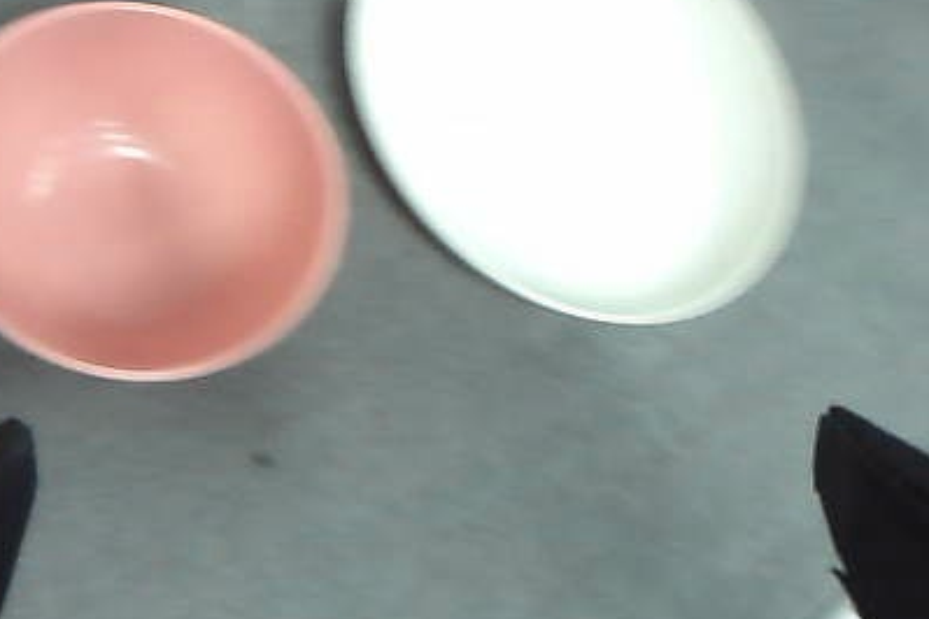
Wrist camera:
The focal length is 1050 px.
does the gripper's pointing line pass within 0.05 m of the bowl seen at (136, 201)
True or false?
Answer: False.
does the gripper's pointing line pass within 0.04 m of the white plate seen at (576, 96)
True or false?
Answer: False.
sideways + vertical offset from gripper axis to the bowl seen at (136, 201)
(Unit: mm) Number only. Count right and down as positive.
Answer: -102, 61
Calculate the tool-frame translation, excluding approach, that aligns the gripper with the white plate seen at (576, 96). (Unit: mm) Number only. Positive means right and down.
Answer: 62, 50
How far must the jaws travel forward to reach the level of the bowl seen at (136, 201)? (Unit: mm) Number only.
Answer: 236
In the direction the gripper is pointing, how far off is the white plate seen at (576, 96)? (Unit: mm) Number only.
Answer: 333
